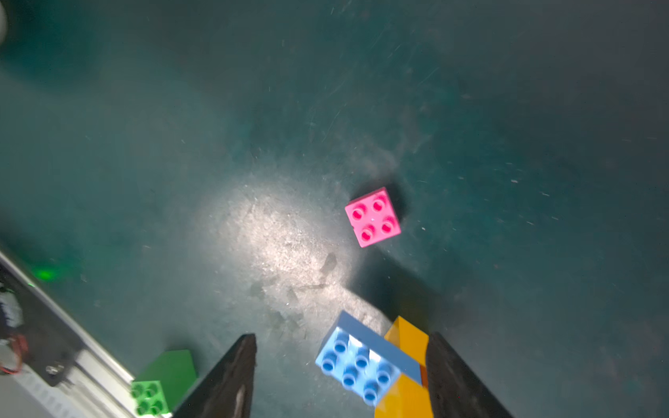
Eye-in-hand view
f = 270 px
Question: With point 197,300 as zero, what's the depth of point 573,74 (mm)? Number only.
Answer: -91

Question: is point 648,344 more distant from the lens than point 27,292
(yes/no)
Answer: no

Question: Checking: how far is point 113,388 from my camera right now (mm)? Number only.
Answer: 312

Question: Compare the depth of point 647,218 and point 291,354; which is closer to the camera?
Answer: point 647,218

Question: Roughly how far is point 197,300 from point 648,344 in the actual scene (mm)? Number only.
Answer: 371

